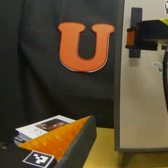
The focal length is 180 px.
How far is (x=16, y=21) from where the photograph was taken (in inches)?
35.60

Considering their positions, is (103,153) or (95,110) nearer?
(103,153)

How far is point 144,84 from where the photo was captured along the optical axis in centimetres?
46.2

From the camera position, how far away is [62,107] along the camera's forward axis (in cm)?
100.3

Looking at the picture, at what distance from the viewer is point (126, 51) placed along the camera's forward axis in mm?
449

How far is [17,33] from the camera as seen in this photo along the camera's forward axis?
928mm

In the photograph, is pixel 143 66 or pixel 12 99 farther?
pixel 12 99

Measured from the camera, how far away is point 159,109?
0.469m

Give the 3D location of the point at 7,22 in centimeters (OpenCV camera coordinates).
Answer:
(-44.9, -33.3, 85.9)

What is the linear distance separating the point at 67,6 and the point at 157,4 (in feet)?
2.146

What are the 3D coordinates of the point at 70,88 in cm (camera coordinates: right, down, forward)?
(-7.2, 2.9, 95.4)

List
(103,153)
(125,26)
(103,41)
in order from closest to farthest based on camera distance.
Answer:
(125,26), (103,153), (103,41)

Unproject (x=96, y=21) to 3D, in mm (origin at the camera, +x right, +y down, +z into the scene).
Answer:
(57, -377, 890)

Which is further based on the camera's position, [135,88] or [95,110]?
[95,110]

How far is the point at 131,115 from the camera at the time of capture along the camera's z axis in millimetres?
492

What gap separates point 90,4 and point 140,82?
0.676 m

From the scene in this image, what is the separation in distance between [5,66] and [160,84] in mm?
800

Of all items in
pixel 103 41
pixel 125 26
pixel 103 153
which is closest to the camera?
pixel 125 26

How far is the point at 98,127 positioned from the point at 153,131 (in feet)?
1.626

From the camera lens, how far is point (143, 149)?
0.501 meters

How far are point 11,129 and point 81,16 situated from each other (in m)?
0.854

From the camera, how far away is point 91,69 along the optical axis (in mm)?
905

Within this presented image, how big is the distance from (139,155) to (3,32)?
3.021 ft
